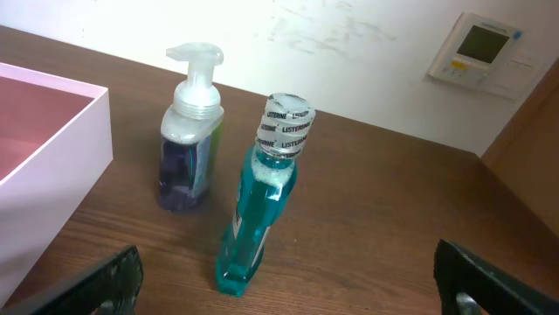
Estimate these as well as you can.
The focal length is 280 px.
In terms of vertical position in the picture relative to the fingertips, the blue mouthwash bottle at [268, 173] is further up.
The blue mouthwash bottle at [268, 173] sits 94 millimetres from the gripper's fingertips.
